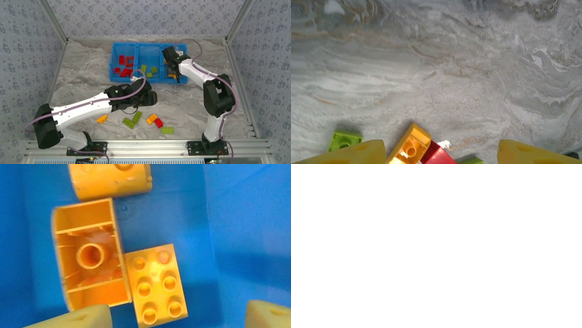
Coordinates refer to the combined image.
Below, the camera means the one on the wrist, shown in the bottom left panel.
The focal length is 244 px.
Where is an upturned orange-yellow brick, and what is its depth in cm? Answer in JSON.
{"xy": [91, 256], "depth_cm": 13.1}
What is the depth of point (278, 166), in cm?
9.7
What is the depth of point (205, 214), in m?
0.182
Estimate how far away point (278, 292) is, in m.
0.106
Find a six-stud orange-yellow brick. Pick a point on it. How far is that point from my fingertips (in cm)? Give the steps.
Where the fingertips would meet: at (178, 314), depth ≈ 9.3 cm
Six-stud orange-yellow brick: at (156, 287), depth ≈ 15.0 cm
Ahead = object depth - fingertip depth = 15.0 - 9.3 = 5.7 cm
Right of the fingertips ≈ -1.3 cm
Down from the fingertips ≈ 0.5 cm
Straight-line distance = √(ahead² + right² + down²) = √(5.7² + (-1.3)² + 0.5²) = 5.9 cm
